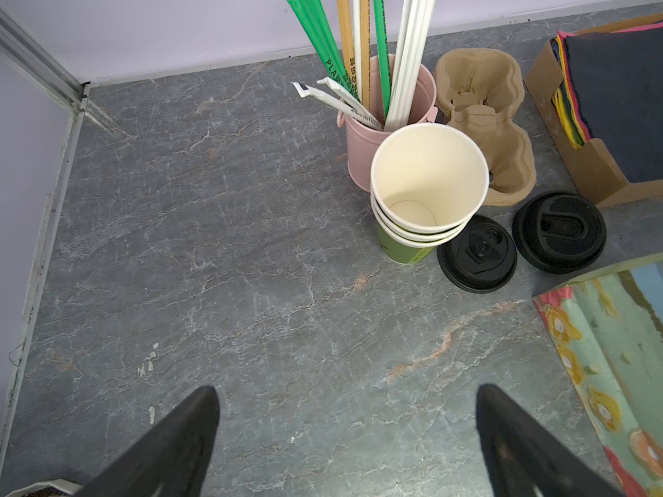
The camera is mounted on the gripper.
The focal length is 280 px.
required lateral move for the green paper bag at (x=627, y=375): right
end effector to the green paper bag at (x=627, y=375) axial (cm): 9.4
